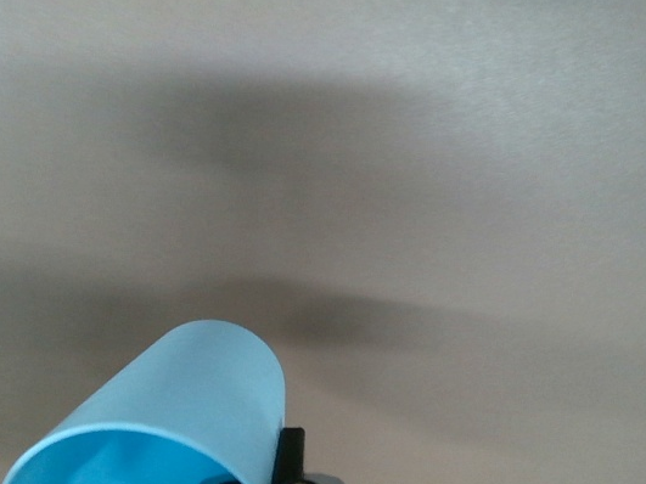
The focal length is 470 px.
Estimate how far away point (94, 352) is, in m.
0.267
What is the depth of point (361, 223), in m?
0.220
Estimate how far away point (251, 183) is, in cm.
21.9
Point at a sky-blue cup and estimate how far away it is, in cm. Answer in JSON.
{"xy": [191, 414], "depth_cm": 12.2}
